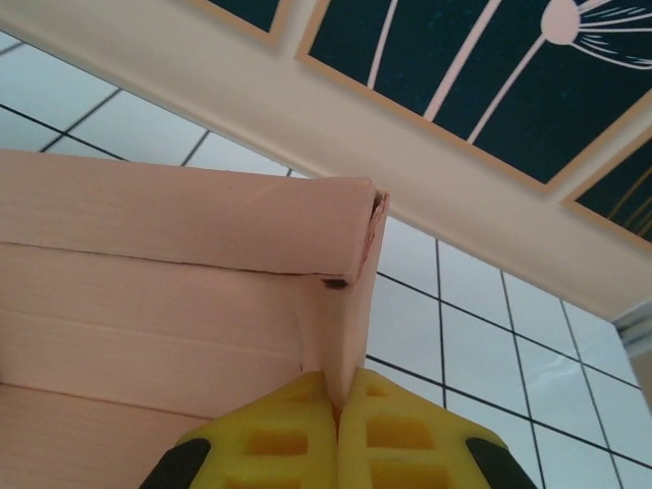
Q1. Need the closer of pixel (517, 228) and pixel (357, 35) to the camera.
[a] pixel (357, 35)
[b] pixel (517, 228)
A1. a

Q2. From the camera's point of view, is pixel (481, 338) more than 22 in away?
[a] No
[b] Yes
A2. a

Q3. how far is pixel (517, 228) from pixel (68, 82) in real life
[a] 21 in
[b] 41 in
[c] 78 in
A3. a

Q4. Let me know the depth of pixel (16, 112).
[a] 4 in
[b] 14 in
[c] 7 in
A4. b

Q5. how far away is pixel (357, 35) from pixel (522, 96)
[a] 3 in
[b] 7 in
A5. b

